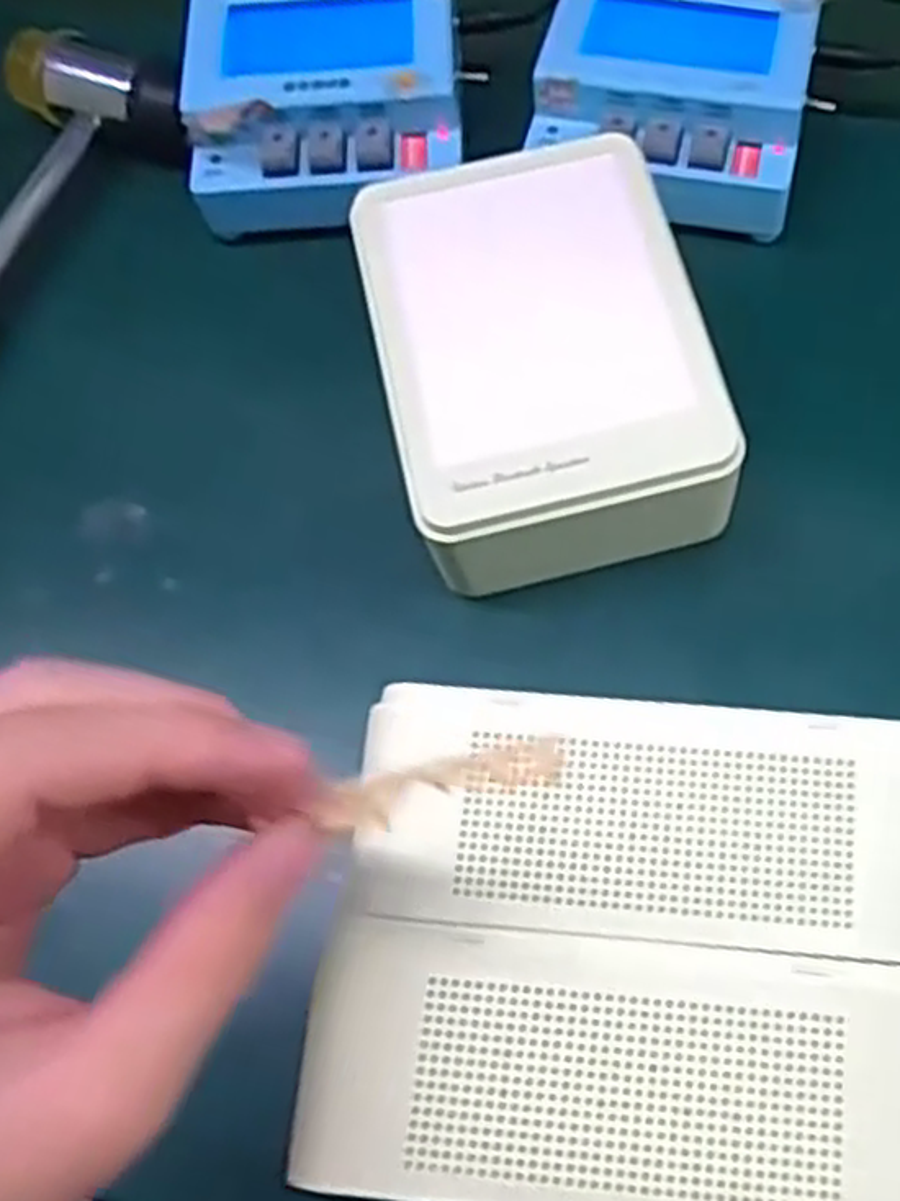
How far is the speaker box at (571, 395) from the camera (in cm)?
38.7
